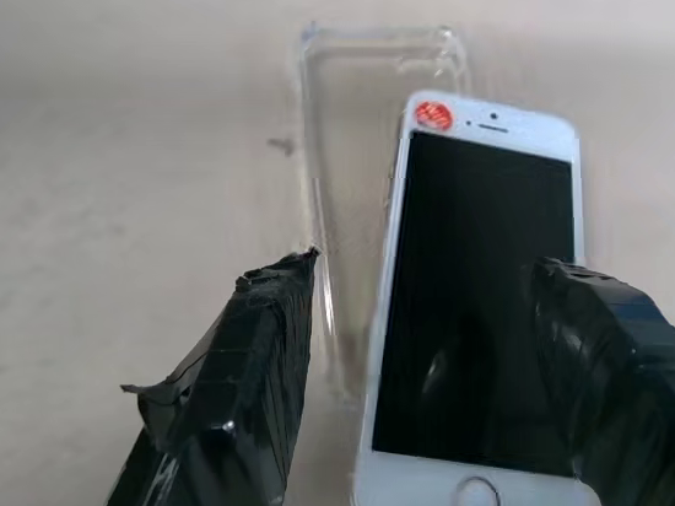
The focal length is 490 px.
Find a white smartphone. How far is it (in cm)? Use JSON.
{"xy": [460, 448], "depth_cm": 11.2}
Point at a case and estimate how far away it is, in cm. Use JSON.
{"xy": [360, 74], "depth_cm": 16.3}
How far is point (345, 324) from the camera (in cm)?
13.0
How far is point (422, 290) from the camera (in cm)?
12.6
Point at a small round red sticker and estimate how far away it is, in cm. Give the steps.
Location: (433, 114)
Endpoints: (416, 108), (452, 120)
Size in the image = sqrt((452 - 416)^2 + (120 - 108)^2) = 38 px
Real size: about 1.2 cm
Depth = focal length * real size / size in the image = 490 * 1.2 / 38 = 15.5 cm
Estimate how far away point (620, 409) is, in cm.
6.5
